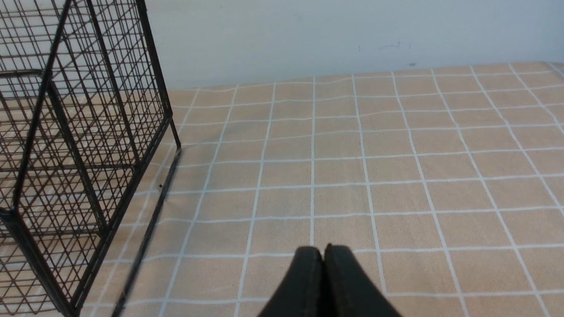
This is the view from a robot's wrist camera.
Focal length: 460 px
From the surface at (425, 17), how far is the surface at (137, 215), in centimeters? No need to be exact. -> distance from the surface at (425, 17) to the surface at (137, 215) is roughly 45cm
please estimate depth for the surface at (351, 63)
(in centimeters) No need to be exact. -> The surface at (351, 63) appears at a camera distance of 66cm.
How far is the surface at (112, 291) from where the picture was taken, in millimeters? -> The surface at (112, 291) lies at roughly 369mm from the camera.
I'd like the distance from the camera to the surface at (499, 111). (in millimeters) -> The distance between the lens and the surface at (499, 111) is 537mm.
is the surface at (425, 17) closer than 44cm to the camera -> no
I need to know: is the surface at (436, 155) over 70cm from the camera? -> no
